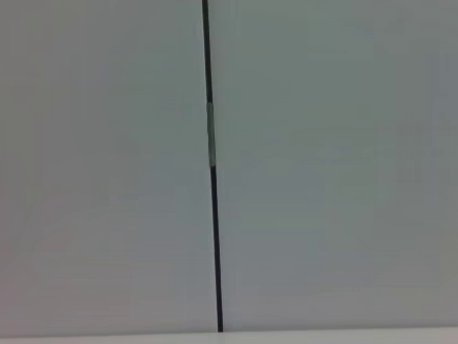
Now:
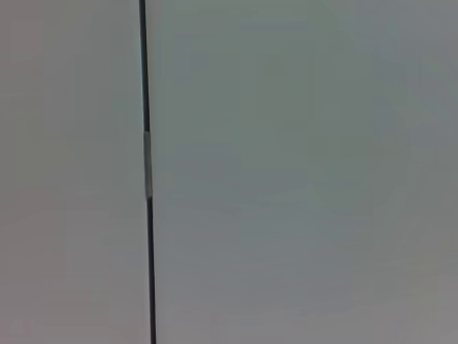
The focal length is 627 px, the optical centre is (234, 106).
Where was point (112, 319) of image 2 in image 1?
[179, 282]
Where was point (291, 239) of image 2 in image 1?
[350, 206]
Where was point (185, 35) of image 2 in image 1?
[245, 9]
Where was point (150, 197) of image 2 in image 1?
[213, 166]
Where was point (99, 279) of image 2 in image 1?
[165, 244]
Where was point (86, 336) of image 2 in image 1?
[153, 297]
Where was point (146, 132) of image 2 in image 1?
[209, 104]
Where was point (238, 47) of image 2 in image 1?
[297, 19]
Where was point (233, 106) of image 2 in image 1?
[292, 77]
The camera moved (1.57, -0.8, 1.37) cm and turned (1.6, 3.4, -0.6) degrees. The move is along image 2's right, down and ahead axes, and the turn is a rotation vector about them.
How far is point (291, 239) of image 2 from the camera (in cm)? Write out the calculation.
Same point in image 1: (350, 206)
Lens distortion: small
Without the rotation = (350, 206) rotated by (-1.6, -3.4, 0.6) degrees = (311, 224)
Disparity in x = 311 - 291 = 20 px
Pixels from centre = 311 - 234 = 77 px
Depth = (focal length * move right - pixels from centre * move ahead) / disparity = (627 * 1.57 - 77 * 1.37) / 20 = (984.39 - 105.49) / 20 = 878.9 / 20 = 43.9 cm
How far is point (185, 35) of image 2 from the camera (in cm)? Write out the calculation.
Same point in image 1: (245, 9)
Lens distortion: small
Without the rotation = (245, 9) rotated by (-1.6, -3.4, 0.6) degrees = (209, 27)
Disparity in x = 209 - 185 = 24 px
Pixels from centre = 209 - 234 = -25 px
Depth = (focal length * move right - pixels from centre * move ahead) / disparity = (627 * 1.57 - (-25) * 1.37) / 24 = (984.39 - (-34.25)) / 24 = 1018.64 / 24 = 42.4 cm
